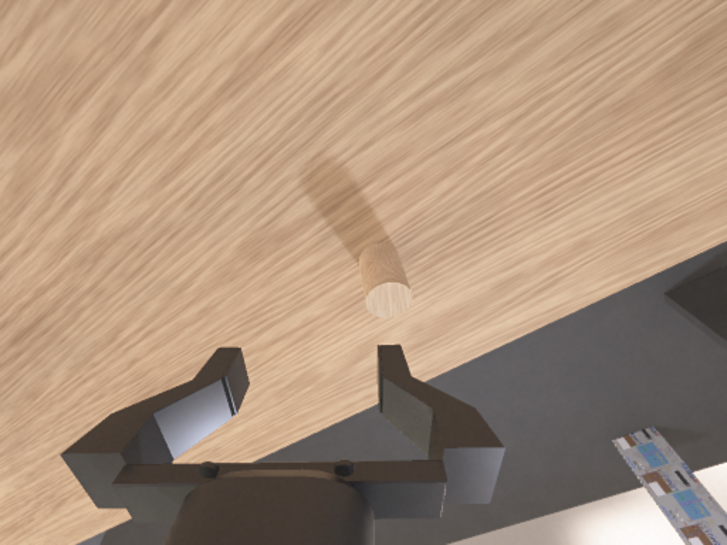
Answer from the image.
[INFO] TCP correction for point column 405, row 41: right 4.3 centimetres; up 12.7 centimetres
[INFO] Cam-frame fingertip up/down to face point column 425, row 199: up
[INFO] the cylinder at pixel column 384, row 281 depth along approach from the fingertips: 6.7 centimetres
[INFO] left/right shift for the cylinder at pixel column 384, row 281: right 3.4 centimetres
